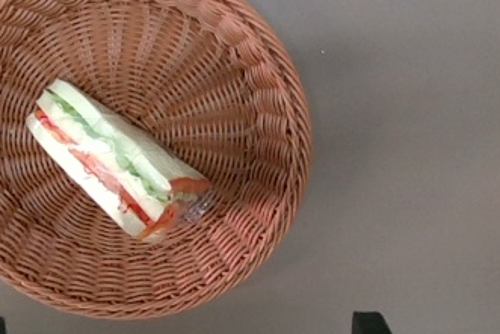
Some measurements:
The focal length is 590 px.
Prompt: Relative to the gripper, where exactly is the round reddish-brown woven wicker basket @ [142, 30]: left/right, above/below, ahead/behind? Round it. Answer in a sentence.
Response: Head 5 centimetres to the left, 6 centimetres up and 32 centimetres forward.

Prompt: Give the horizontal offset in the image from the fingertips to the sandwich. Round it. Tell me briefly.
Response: 4 centimetres to the left or so.

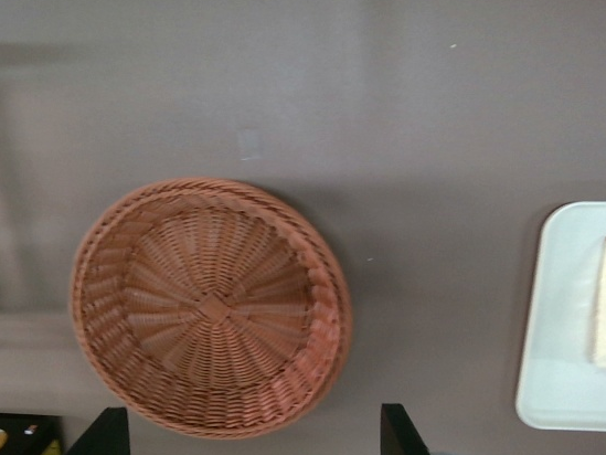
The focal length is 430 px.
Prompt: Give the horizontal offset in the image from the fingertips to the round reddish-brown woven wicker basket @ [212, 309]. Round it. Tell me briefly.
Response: 7 centimetres to the left or so.

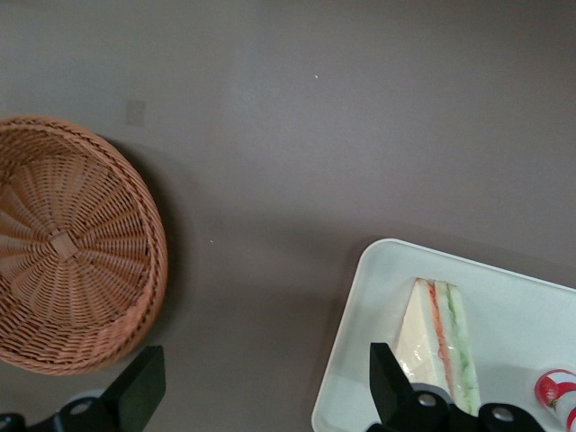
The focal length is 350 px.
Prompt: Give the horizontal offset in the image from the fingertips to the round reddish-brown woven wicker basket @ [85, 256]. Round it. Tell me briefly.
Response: 24 centimetres to the left or so.

